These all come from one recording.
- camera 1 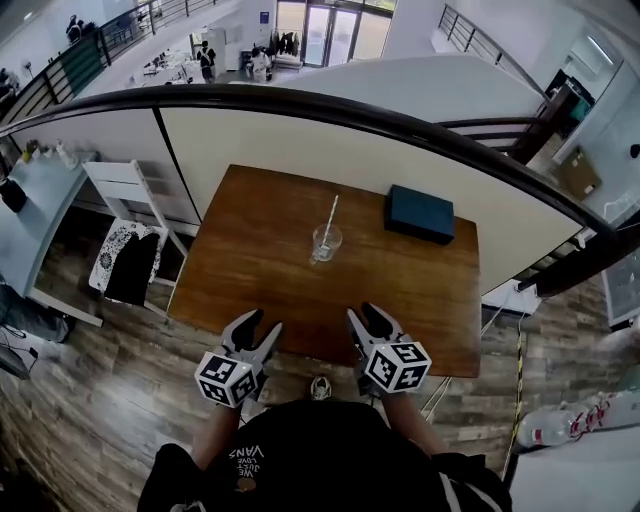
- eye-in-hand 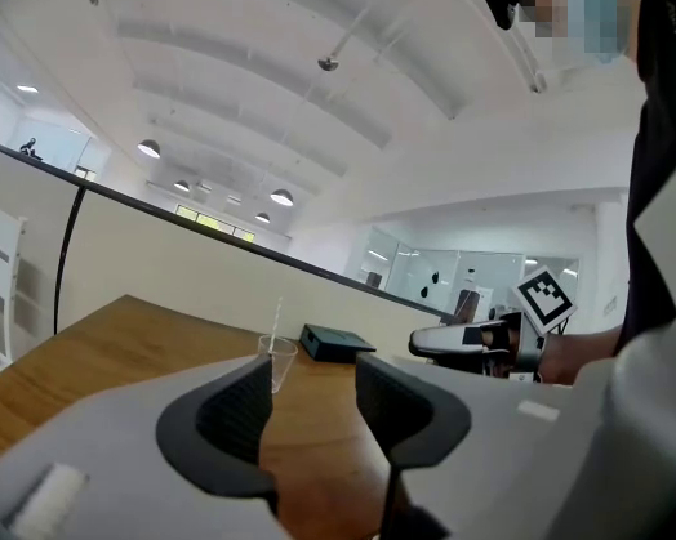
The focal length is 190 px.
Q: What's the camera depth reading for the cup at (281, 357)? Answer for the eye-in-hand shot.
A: 0.35 m
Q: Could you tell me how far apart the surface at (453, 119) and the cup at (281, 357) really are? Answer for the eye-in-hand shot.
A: 3.38 m
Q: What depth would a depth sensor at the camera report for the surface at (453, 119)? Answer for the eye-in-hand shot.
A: 2.11 m
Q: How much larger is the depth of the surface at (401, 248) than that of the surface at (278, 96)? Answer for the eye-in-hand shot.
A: 2.09 m
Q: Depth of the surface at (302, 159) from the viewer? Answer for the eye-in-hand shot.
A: 4.12 m
